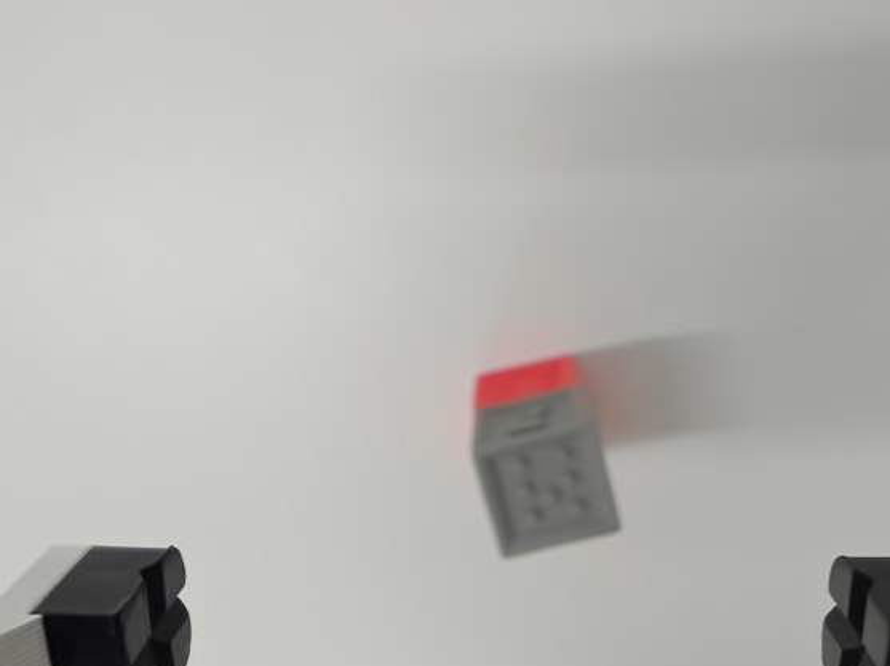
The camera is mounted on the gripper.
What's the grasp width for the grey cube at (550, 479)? It's about 0.052 m across.
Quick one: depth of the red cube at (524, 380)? The depth is 0.419 m.
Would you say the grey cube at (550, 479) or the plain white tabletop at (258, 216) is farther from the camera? I think the plain white tabletop.
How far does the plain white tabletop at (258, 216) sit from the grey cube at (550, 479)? Around 0.207 m, point to point.
